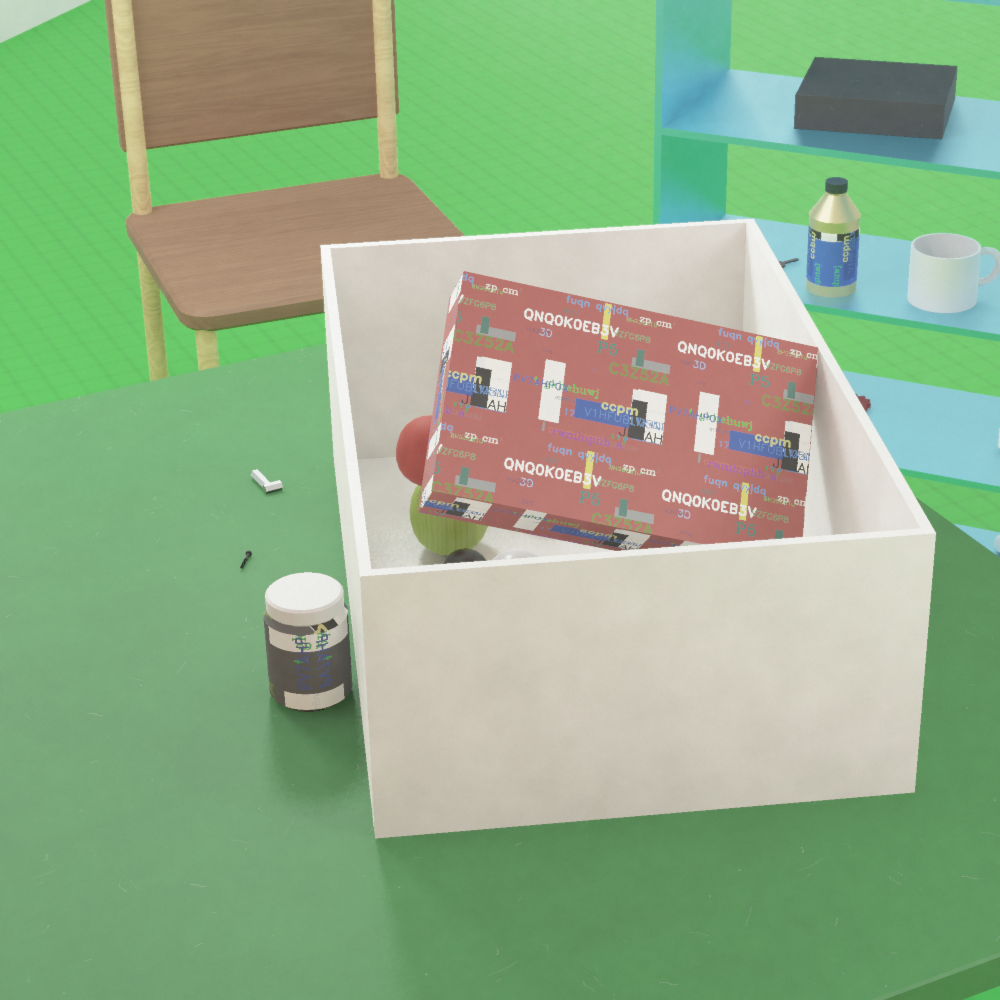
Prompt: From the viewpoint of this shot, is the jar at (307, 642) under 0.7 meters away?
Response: no

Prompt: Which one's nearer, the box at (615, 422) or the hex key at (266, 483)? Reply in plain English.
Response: The box is nearer the lens.

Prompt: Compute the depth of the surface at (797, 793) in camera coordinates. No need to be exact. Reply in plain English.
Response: Roughly 1.7 meters from the viewpoint.

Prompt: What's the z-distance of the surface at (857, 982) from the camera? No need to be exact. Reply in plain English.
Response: Maybe 1.5 meters.

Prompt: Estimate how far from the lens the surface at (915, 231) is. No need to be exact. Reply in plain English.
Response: Roughly 4.4 meters from the viewpoint.

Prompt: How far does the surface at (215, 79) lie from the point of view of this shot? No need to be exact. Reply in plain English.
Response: I'd say 3.3 meters.

